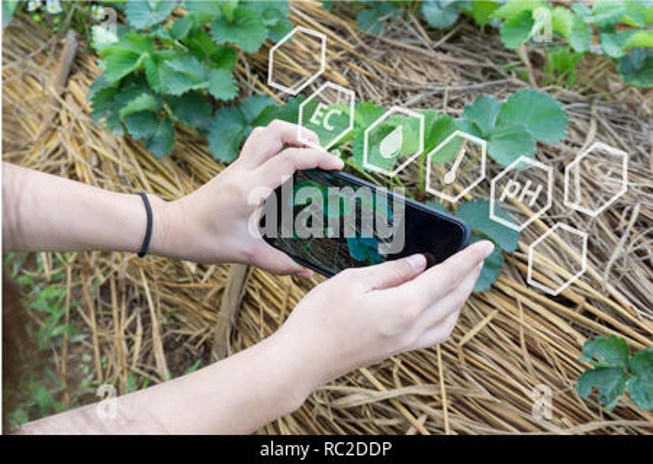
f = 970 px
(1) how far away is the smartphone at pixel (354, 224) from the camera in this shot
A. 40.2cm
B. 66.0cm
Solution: B
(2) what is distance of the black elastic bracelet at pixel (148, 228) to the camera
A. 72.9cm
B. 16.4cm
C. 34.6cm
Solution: A
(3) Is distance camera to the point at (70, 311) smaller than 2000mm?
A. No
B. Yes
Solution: B
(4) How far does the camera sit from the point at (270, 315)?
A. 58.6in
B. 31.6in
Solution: B
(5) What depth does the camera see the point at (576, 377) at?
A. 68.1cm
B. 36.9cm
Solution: A
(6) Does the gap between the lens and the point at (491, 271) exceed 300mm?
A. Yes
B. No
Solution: A
